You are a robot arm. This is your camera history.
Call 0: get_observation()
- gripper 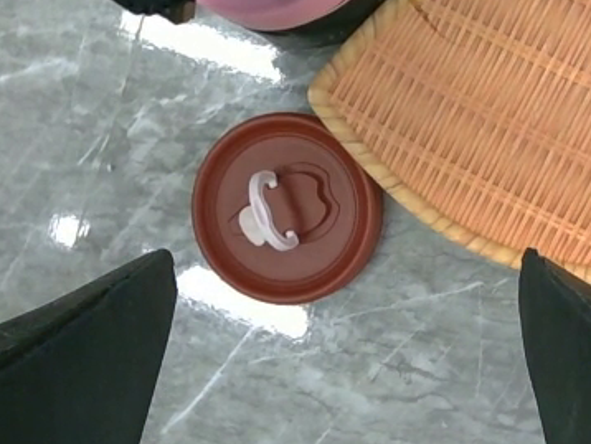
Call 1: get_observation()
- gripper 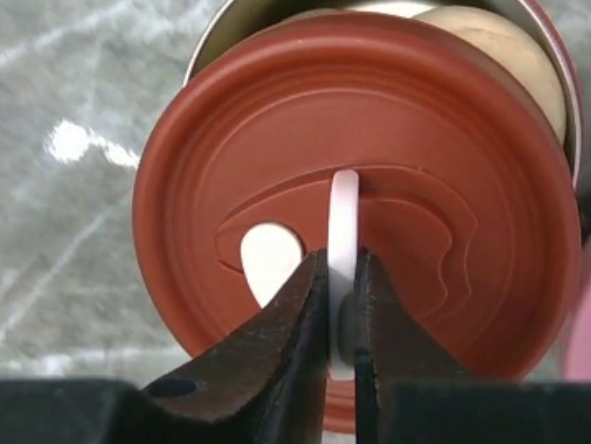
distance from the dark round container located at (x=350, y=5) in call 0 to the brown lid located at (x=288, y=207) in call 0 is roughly 12 cm
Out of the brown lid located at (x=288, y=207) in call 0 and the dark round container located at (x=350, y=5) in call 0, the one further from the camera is the brown lid.
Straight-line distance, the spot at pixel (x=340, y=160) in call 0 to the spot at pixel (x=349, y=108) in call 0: 4 cm.
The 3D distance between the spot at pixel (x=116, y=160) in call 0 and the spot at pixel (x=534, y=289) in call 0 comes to 35 cm.
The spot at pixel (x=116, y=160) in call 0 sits 43 cm from the camera.
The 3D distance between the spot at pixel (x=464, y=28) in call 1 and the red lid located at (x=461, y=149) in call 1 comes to 3 cm.
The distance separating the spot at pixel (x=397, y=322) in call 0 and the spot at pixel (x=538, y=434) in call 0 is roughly 10 cm.
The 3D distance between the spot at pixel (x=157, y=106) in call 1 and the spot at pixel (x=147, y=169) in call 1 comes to 11 cm.
